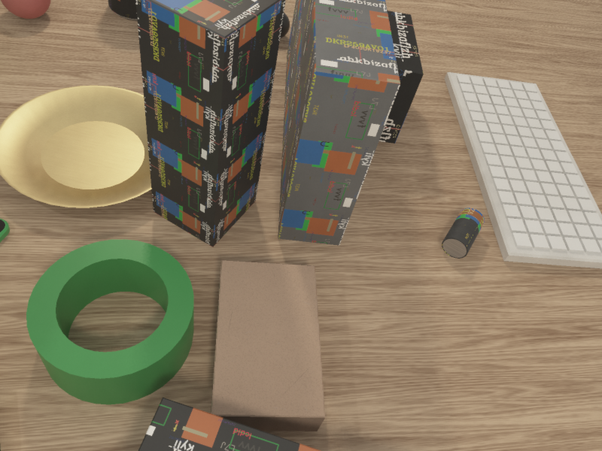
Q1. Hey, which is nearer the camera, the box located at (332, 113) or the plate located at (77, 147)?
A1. the box

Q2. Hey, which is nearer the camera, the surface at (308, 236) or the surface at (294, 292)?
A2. the surface at (294, 292)

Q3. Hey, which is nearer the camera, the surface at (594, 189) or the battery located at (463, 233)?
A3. the battery located at (463, 233)

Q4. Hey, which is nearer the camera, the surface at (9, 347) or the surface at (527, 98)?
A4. the surface at (9, 347)

